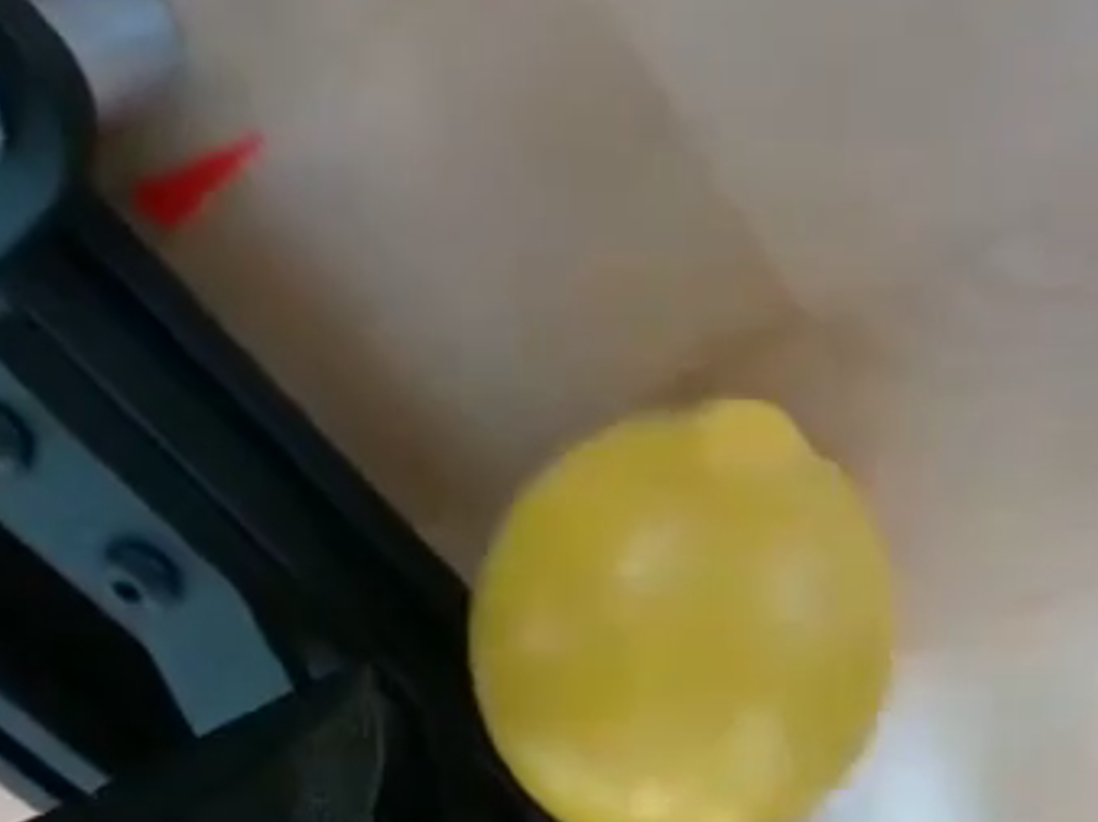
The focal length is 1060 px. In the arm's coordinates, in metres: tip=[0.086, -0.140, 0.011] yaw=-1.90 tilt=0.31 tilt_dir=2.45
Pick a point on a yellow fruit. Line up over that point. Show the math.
Yellow fruit: pixel (687, 576)
Going straight down, the gripper lands at: (724, 710)
Offset right in the picture ≈ -0.004 m
Offset up in the picture ≈ 0.021 m
Picture right, in the arm's axes = (cos(yaw), sin(yaw)) = (cos(-1.90), sin(-1.90)) = (-0.323, -0.946)
Picture up, in the arm's axes = (-sin(yaw), cos(yaw)) = (0.946, -0.323)
Move = offset right × picture right + offset up × picture up = -0.004 × (-0.323, -0.946) + 0.021 × (0.946, -0.323) = (0.021, -0.003) m
Goal = tip + move = (0.086, -0.140) + (0.021, -0.003) = (0.107, -0.143) m
Distance to move = √(0.021² + (-0.003)²) = 0.021 m
Lined up before moving (within 0.02 m)? 0.021 ≥ 0.02, so no
